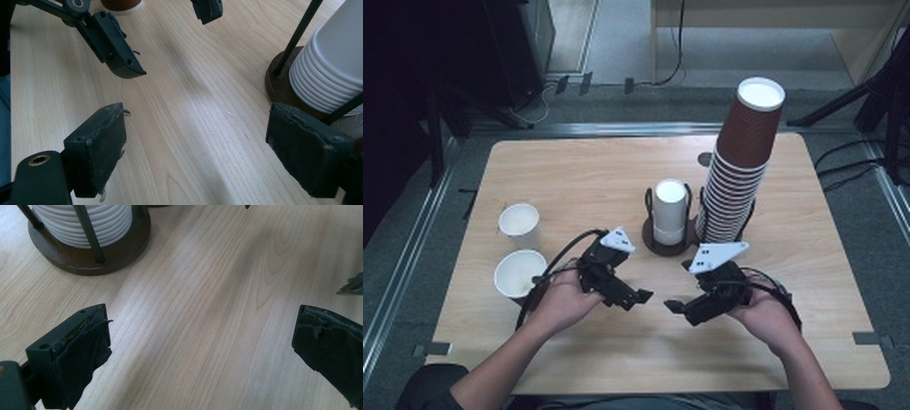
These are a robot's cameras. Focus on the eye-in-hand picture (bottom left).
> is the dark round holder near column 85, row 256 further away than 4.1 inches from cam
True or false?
true
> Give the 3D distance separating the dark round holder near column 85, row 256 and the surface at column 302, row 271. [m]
approx 0.222 meters
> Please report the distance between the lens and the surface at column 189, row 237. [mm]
I'd estimate 199 millimeters.
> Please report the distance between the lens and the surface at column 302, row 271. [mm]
Close to 206 millimeters.
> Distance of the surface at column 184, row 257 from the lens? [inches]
7.4 inches or so.
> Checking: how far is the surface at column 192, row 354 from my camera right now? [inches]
About 6.1 inches from the camera.
